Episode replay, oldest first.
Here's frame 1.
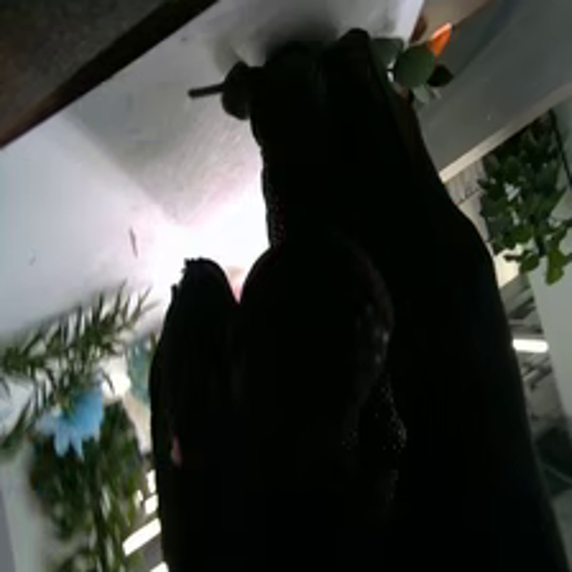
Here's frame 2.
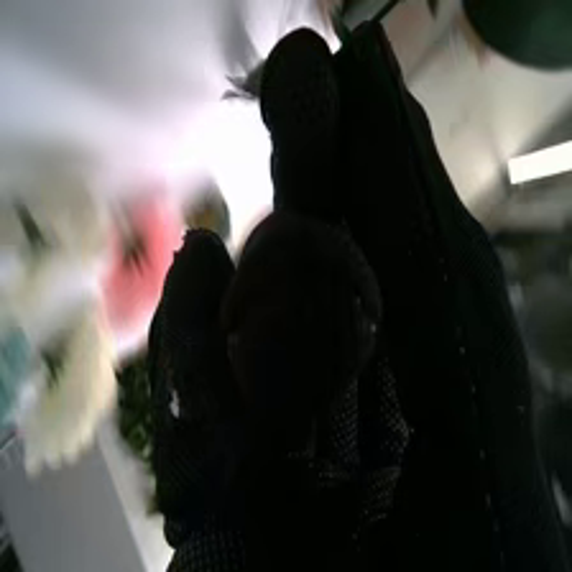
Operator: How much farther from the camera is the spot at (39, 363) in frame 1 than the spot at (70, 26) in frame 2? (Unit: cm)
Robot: 3.9 centimeters
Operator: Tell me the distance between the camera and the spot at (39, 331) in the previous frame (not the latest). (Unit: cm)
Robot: Around 12.8 centimeters
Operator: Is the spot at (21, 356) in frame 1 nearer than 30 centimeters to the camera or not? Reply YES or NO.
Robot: YES
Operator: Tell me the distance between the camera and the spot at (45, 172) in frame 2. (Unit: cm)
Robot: Around 11.1 centimeters
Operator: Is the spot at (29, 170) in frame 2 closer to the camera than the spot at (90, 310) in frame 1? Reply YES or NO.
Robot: YES
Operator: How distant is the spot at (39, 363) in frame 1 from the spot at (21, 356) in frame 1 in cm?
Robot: Around 0.8 centimeters
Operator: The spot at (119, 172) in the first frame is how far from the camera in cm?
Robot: Around 8.4 centimeters
